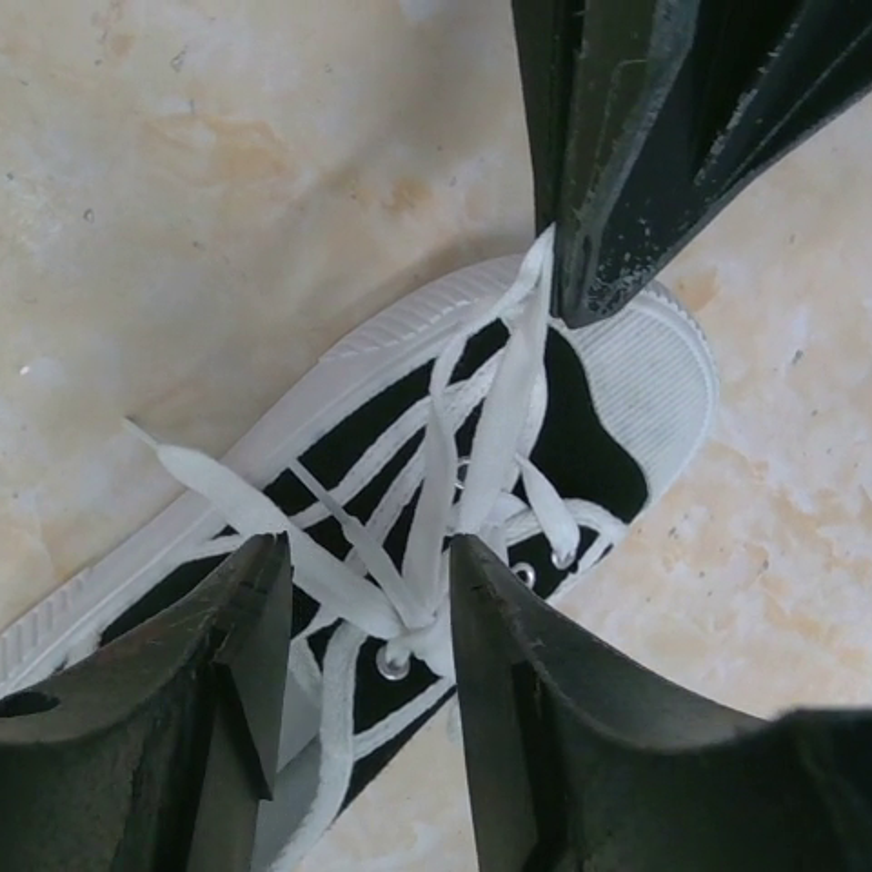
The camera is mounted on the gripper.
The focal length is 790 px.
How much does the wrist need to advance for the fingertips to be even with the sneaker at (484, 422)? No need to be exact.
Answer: 0.04 meters
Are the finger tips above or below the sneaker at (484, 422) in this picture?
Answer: below
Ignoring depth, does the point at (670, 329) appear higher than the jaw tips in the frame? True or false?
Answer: true
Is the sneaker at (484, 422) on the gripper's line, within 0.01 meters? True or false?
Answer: false
